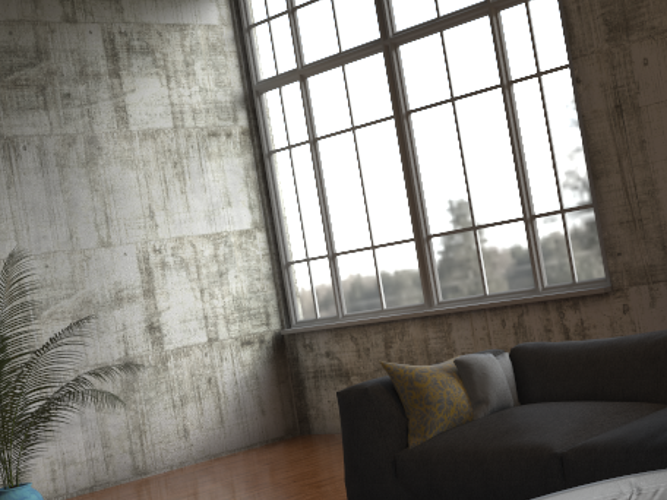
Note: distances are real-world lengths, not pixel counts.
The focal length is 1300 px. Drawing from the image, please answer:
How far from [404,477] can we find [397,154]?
5.10 m

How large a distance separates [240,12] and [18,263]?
10.6ft

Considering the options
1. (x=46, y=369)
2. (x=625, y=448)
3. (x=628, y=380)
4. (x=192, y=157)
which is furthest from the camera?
(x=192, y=157)

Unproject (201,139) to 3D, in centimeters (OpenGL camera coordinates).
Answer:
(-118, 99, -1177)

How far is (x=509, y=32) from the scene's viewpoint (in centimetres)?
970

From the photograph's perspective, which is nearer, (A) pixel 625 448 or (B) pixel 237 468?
(A) pixel 625 448

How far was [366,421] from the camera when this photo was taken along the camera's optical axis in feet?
20.3

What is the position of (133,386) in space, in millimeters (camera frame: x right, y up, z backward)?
(-1643, -1130, -11049)

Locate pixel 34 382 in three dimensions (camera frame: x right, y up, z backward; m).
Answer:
(-2.33, -1.03, -10.50)

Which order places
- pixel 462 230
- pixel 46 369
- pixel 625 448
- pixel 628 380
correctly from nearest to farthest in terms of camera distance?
pixel 625 448
pixel 628 380
pixel 46 369
pixel 462 230

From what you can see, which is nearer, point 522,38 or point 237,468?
point 522,38

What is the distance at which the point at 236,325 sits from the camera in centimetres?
1177

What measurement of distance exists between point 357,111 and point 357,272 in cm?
140

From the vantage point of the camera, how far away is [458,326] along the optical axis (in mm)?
10363

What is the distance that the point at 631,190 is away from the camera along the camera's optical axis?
29.2 ft

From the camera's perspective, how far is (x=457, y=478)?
5.75 metres

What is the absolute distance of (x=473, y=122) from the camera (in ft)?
33.1

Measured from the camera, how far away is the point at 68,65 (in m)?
11.0

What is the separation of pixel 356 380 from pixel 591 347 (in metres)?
5.23

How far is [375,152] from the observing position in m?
11.0

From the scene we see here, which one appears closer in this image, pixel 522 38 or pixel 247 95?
pixel 522 38

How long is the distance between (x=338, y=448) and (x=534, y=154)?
2.92 metres

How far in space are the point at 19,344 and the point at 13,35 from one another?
2.68m
